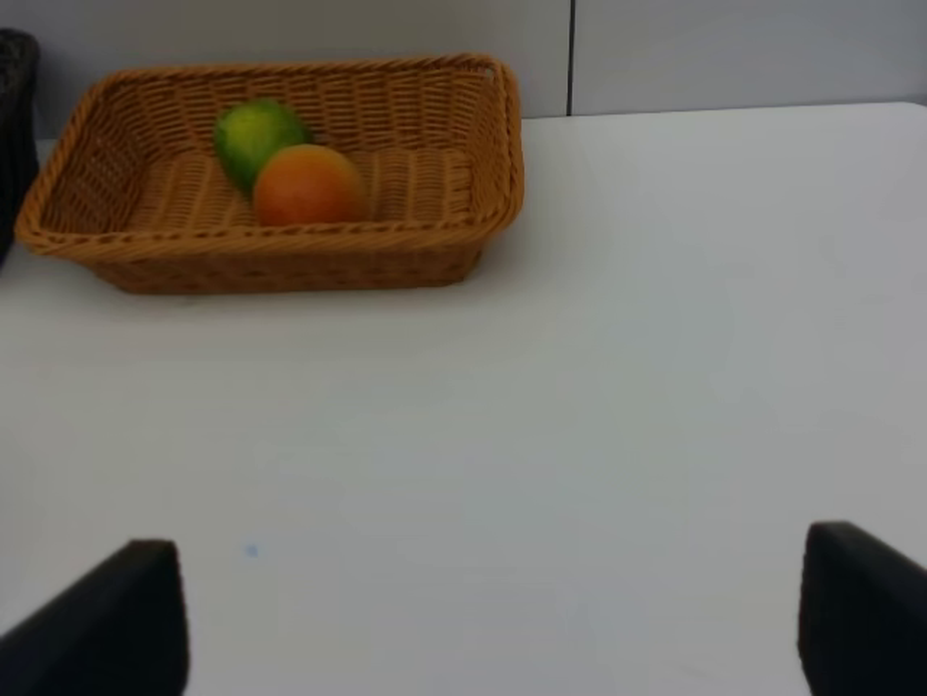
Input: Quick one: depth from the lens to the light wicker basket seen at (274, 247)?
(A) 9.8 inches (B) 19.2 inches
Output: B
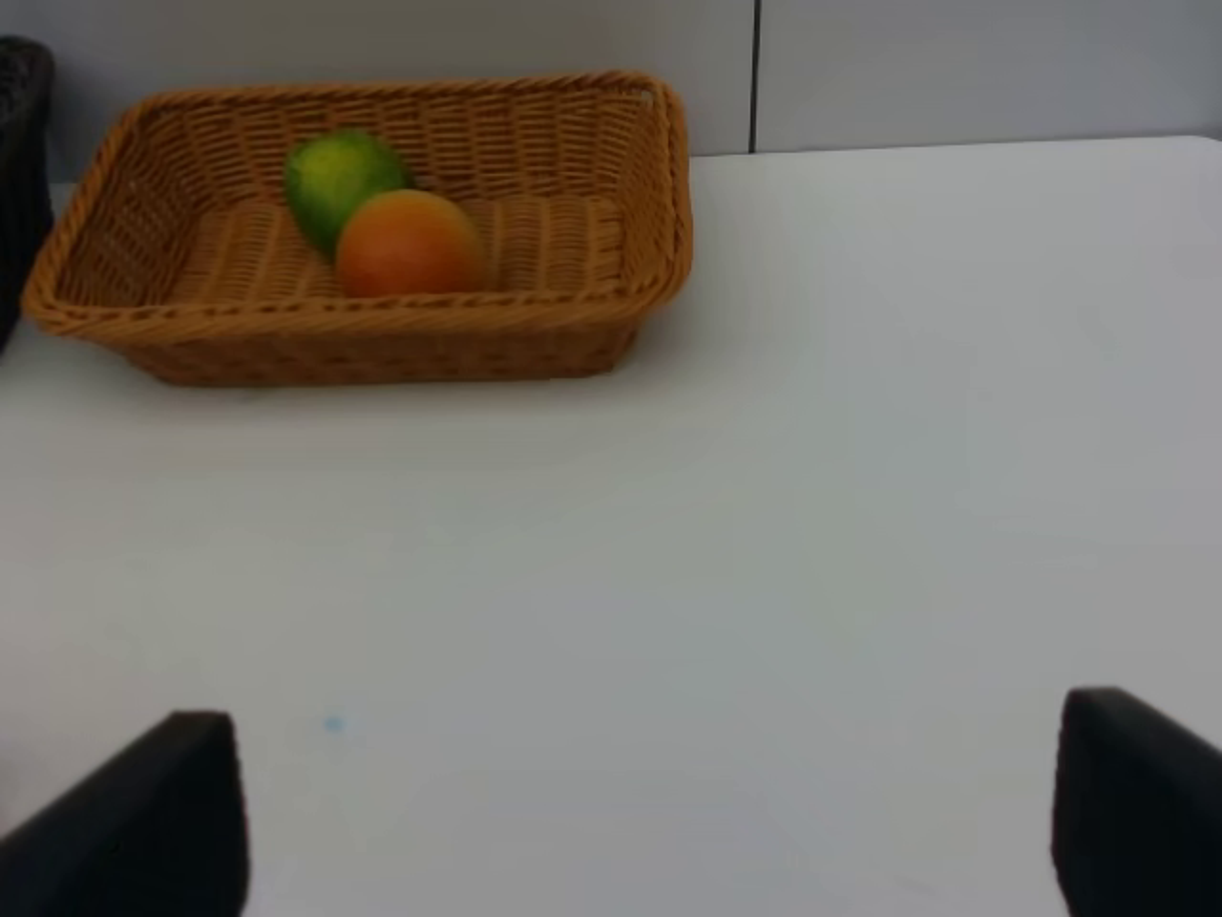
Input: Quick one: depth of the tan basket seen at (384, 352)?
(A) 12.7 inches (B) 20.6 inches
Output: B
